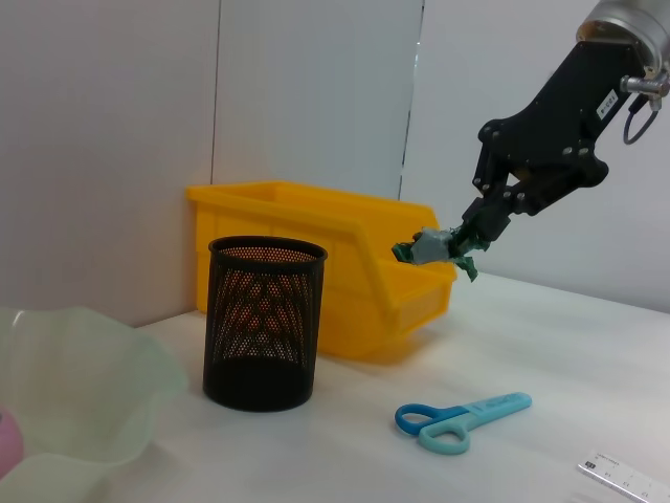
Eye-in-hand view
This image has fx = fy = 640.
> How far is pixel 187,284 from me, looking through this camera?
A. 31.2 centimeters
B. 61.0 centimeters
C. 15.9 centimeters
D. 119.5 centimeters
B
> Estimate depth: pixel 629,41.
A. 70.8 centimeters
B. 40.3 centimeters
B
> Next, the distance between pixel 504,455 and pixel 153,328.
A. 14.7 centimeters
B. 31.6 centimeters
B
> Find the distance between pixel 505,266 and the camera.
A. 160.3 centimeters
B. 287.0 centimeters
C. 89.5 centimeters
C
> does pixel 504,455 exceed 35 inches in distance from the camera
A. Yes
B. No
B
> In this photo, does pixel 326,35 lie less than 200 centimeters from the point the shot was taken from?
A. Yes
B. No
A
